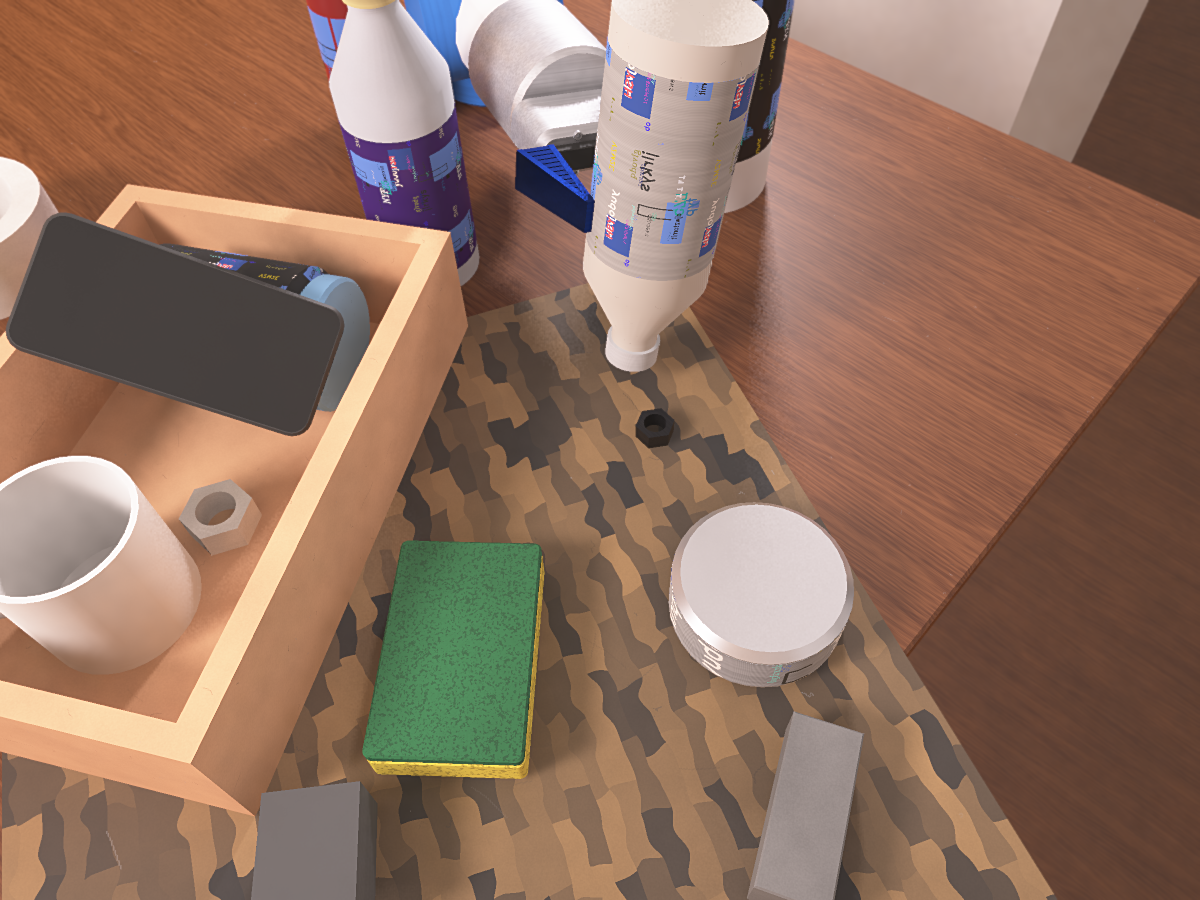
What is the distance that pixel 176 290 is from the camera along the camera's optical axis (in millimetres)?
443

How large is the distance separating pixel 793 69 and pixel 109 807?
67.6cm

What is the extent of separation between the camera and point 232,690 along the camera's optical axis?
1.181 ft

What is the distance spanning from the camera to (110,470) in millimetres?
415

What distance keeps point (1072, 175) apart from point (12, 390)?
2.227ft

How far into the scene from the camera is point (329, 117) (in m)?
0.702

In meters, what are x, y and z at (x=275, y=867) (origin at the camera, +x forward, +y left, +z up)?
(0.356, 0.126, -0.162)

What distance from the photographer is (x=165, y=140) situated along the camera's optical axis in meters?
0.688

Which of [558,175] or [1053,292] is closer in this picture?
[558,175]

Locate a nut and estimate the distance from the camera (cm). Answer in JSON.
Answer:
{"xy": [658, 420], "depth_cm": 51.8}

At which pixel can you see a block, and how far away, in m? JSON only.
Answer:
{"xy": [807, 812], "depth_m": 0.373}

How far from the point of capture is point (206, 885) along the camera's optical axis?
0.384 m

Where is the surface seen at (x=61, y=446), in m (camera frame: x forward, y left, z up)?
(0.506, 0.298, 0.002)

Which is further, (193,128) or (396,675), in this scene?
(193,128)

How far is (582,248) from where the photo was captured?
24.05 inches

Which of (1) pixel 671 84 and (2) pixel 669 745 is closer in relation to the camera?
(1) pixel 671 84

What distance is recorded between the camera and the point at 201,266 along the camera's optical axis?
446mm

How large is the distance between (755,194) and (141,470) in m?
0.427

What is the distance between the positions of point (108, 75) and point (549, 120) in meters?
0.474
